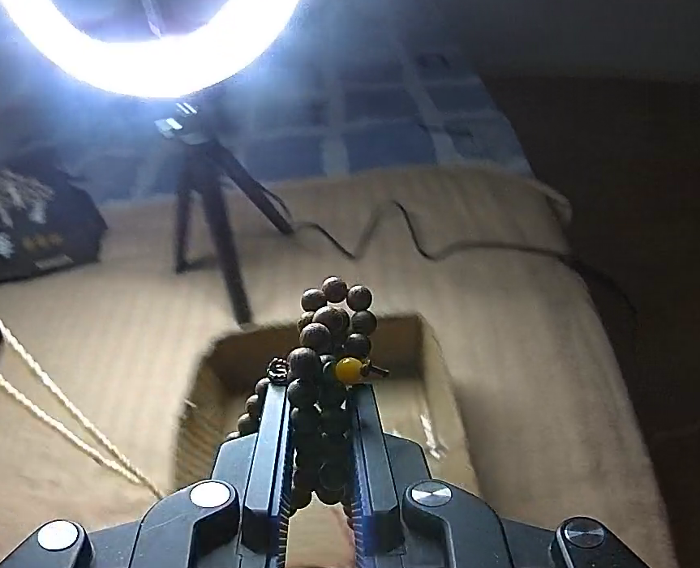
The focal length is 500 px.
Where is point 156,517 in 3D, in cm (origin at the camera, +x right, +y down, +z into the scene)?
(-3.1, 3.9, 7.1)

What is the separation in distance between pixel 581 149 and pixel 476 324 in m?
1.021

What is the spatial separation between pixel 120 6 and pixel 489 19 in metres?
1.437

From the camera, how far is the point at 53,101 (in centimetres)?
102.5

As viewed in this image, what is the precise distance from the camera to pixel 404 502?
0.079 meters

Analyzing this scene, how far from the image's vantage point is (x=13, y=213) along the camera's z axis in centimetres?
48.2

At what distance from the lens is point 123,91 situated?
0.350 meters

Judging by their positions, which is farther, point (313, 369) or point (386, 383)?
point (386, 383)

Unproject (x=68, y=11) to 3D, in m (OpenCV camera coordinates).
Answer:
(-0.216, -0.212, 0.301)

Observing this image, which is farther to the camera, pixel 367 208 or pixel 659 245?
pixel 659 245

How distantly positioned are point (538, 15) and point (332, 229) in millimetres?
1352

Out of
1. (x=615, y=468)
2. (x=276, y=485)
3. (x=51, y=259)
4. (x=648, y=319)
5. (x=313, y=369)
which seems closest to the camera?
(x=276, y=485)

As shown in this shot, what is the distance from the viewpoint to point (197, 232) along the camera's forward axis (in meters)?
0.558

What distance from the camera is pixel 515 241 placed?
491 mm

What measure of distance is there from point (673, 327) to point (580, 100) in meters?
0.932

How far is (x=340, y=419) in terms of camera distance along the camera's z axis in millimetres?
109

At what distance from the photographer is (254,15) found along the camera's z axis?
0.972ft
